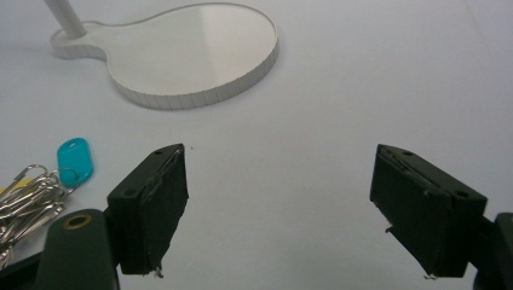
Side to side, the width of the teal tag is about 24 mm.
